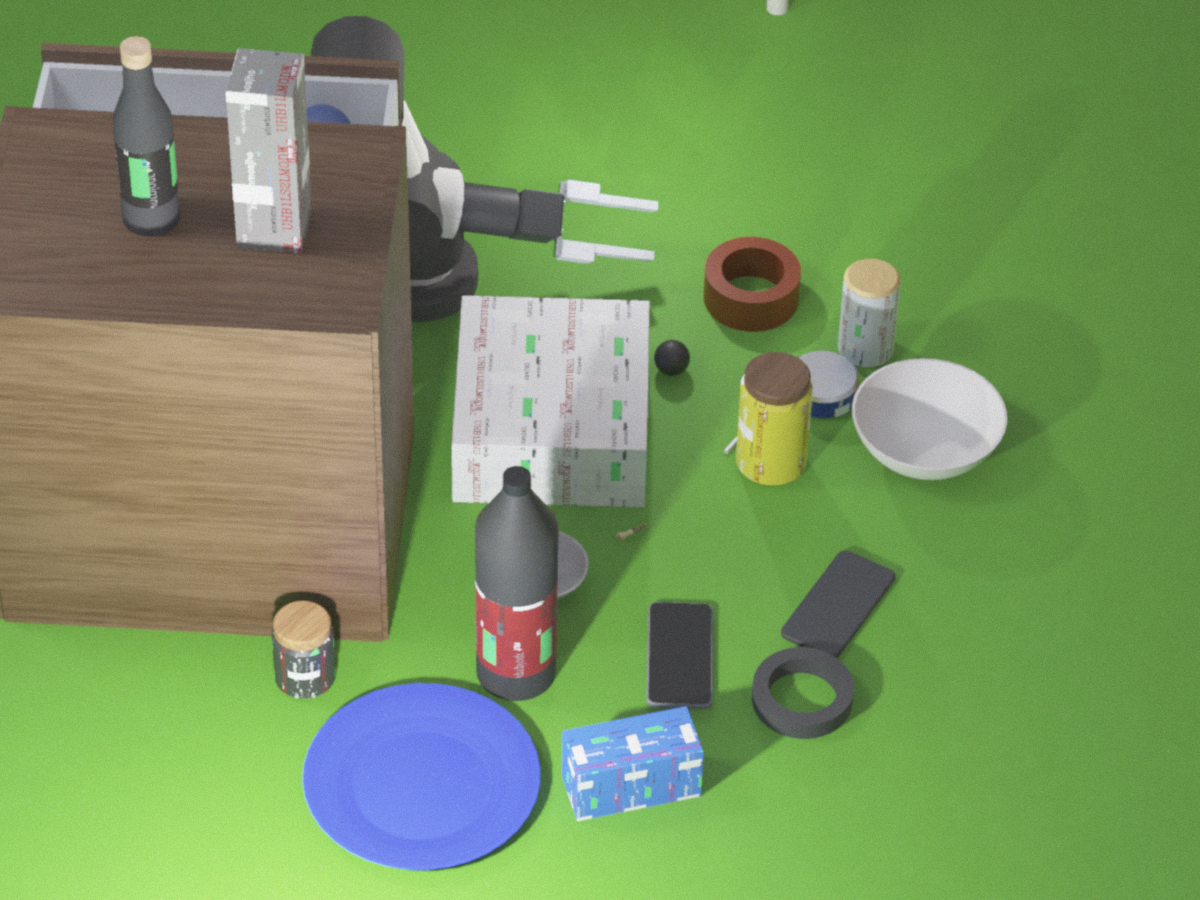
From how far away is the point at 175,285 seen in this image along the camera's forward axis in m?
3.797

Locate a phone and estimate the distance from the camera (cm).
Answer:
(680,655), 408.2 cm

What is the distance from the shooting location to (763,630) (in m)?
4.120

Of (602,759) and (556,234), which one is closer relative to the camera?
(602,759)

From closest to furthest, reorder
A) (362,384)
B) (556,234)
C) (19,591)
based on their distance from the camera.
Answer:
1. (362,384)
2. (19,591)
3. (556,234)

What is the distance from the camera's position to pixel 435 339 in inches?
174.22

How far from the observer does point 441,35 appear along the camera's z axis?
4.809m

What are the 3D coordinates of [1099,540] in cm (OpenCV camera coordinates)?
(56.7, 10.3, 422.2)

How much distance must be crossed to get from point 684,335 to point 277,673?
71.8cm

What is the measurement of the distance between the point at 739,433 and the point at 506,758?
1.681 ft

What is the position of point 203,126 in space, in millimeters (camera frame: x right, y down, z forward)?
(-422, -345, 3965)

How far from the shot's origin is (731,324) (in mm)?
4443

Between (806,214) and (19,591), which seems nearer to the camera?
(19,591)

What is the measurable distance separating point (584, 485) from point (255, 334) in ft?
1.923

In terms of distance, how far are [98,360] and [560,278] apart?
84.8 centimetres

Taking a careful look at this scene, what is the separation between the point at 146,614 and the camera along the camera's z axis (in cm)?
408.6

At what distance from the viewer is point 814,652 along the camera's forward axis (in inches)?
160.15

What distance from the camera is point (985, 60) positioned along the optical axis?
4.794 meters

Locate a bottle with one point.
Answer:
[516, 591]
